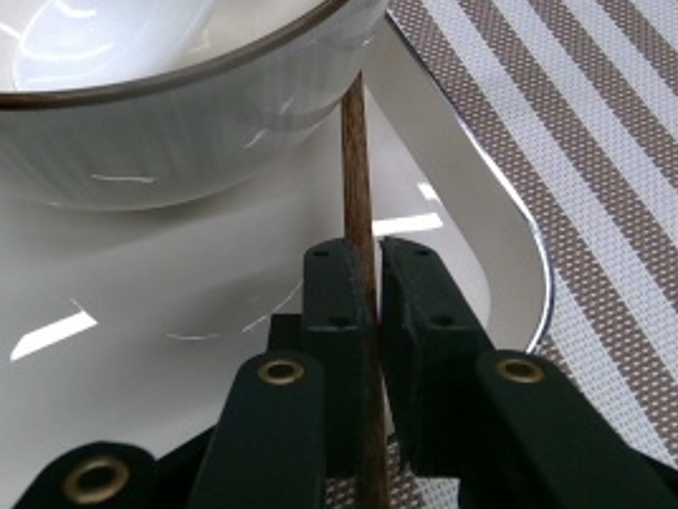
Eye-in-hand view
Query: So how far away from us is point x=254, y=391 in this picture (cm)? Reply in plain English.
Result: In camera coordinates, point x=254, y=391 has a depth of 6.7 centimetres.
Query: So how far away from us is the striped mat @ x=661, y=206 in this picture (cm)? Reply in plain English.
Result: In camera coordinates, the striped mat @ x=661, y=206 has a depth of 15.5 centimetres.
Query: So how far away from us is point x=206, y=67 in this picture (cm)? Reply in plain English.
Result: In camera coordinates, point x=206, y=67 has a depth of 7.2 centimetres.
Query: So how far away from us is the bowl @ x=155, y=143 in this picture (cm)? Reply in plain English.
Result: In camera coordinates, the bowl @ x=155, y=143 has a depth of 8.0 centimetres.
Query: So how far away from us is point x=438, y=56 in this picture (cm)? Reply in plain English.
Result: In camera coordinates, point x=438, y=56 has a depth of 17.2 centimetres.
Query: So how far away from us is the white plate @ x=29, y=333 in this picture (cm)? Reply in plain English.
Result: In camera coordinates, the white plate @ x=29, y=333 has a depth of 12.3 centimetres.
